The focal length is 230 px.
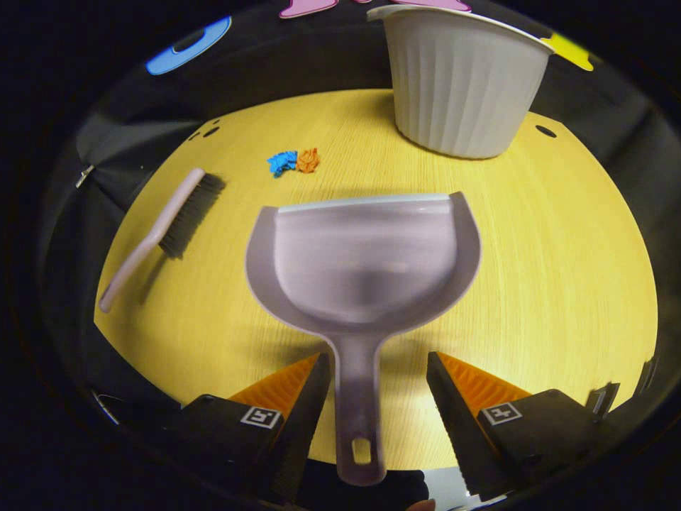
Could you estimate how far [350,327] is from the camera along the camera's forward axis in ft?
0.560

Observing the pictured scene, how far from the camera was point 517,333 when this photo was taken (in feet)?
0.500

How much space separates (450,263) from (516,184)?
18.6 centimetres

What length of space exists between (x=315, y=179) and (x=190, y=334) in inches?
10.91

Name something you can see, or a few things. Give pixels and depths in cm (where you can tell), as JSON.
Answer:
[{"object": "bin", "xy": [459, 78]}, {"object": "dustpan", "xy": [361, 266], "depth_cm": 21.2}, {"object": "desk", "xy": [555, 270], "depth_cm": 16.6}, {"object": "trash", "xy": [289, 160], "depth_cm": 29.5}]

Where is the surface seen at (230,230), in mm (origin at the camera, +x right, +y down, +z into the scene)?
(-147, -38, 274)

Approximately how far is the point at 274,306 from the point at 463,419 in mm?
160

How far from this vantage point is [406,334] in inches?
7.10

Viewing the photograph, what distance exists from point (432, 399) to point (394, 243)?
170mm

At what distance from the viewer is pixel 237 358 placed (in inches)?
7.78

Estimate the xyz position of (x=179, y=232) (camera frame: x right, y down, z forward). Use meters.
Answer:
(-0.249, -0.041, 0.283)

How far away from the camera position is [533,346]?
0.140 meters

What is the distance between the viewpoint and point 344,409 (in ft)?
0.379

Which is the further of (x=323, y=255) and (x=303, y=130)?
(x=303, y=130)

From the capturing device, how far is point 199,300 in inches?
9.37

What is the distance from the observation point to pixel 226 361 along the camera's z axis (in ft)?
0.648

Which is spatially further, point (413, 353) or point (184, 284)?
point (184, 284)

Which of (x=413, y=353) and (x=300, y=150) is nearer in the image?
(x=413, y=353)
